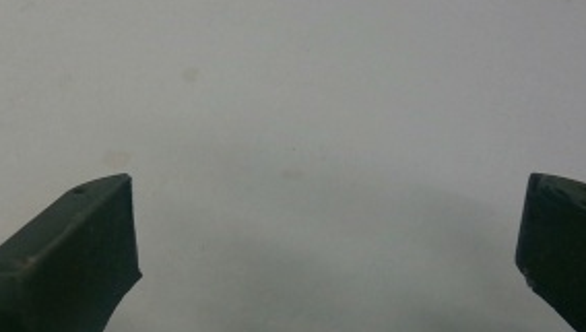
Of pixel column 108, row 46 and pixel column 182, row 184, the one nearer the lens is pixel column 182, row 184.
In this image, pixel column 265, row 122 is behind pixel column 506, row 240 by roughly 2.6 centimeters.
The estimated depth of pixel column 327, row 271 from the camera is 12.7 centimeters.
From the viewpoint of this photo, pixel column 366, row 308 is 12.1 centimeters away.
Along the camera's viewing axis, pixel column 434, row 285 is 12.4 centimeters out.
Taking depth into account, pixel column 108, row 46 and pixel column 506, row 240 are 16.3 centimeters apart.
